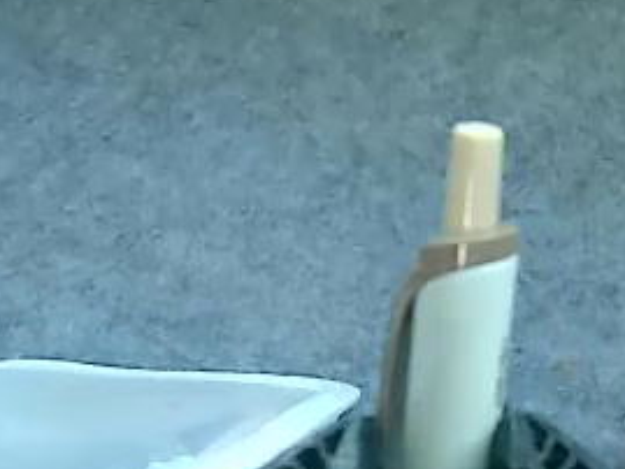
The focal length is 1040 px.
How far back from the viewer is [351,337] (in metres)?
0.32

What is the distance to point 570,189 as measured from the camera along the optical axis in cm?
32.2

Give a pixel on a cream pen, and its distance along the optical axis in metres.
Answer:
(447, 361), 0.122 metres

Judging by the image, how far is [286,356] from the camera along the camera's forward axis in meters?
0.33

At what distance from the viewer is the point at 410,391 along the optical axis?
125 mm

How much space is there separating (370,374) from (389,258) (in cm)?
4.2

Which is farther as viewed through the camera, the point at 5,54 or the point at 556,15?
the point at 5,54

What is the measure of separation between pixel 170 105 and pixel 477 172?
1.041 ft

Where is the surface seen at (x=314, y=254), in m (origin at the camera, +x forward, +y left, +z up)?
(0.350, -0.001, -0.007)

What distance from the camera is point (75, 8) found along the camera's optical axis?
0.50 meters

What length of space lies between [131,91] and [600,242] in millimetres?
218

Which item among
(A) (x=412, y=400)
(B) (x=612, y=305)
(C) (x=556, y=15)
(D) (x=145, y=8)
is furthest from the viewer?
(D) (x=145, y=8)

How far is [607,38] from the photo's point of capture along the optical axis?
1.164 ft

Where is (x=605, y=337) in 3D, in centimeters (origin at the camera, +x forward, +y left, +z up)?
(28.5, -8.1, -2.9)

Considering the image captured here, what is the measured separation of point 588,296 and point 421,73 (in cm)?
12.2

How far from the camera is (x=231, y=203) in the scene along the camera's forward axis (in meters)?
0.38

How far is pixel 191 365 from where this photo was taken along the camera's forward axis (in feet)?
1.12

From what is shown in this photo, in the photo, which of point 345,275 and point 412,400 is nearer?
point 412,400
